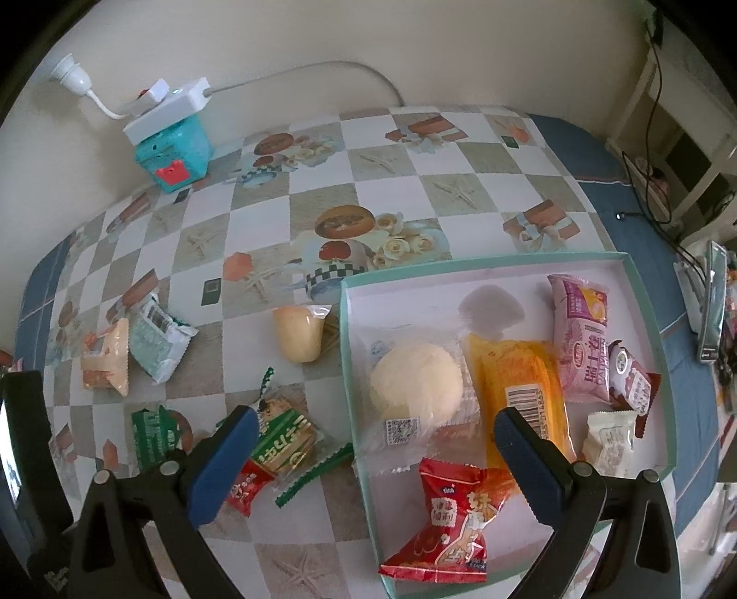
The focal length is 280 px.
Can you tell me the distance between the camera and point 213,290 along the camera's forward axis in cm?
22.4

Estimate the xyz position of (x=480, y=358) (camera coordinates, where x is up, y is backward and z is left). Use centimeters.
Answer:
(-2.1, -17.1, -6.8)

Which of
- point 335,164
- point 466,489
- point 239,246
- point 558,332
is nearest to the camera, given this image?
point 466,489

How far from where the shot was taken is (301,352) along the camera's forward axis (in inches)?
7.21

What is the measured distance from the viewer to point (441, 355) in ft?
0.543

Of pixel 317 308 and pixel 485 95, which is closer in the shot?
pixel 317 308

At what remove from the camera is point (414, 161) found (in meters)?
0.271

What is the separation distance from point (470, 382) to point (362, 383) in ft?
0.225

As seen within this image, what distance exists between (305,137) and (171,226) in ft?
0.644

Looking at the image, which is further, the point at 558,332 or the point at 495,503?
the point at 558,332

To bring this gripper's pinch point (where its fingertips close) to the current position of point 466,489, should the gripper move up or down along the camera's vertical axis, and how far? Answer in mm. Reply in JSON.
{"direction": "down", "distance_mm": 62}

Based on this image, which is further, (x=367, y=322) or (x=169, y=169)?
(x=169, y=169)

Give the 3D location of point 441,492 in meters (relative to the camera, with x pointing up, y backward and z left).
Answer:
(-0.096, -0.138, -0.039)

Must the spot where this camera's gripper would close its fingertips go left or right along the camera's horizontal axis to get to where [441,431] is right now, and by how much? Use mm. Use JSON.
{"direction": "right", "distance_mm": 36}

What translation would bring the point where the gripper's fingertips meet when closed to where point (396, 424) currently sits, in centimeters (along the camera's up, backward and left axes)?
(-1.5, -1.2, -1.1)

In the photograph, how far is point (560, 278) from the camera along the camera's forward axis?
19.1 centimetres

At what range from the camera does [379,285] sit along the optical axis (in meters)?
0.202

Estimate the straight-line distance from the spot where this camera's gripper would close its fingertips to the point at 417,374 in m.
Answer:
0.036

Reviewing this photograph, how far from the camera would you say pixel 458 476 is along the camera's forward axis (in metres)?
0.149

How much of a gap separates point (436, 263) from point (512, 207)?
0.444 ft

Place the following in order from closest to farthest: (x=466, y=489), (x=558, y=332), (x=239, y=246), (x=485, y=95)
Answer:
(x=466, y=489) < (x=558, y=332) < (x=239, y=246) < (x=485, y=95)

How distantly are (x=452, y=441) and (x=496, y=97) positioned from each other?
47.6 centimetres

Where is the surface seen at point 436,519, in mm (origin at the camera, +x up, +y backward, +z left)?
(-109, -128, -35)

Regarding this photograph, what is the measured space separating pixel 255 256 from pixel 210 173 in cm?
17.7

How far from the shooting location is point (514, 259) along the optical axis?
20.0 cm

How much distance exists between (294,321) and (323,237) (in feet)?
0.320

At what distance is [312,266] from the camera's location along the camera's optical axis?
0.749 feet
